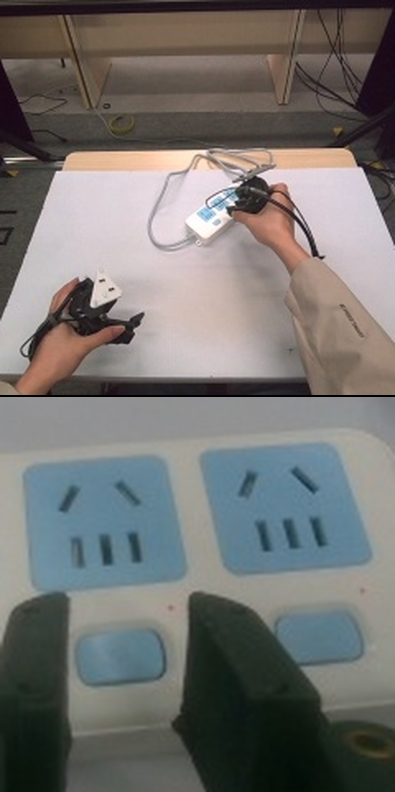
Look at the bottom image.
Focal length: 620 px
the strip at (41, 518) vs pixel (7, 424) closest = The strip at (41, 518)
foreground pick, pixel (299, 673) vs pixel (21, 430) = Pixel (299, 673)
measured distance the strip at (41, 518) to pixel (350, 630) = 0.072 meters
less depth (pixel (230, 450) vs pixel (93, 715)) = Pixel (93, 715)
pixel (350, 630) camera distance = 0.141 meters
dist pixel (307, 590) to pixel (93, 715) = 0.055 meters
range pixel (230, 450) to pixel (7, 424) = 0.076 meters
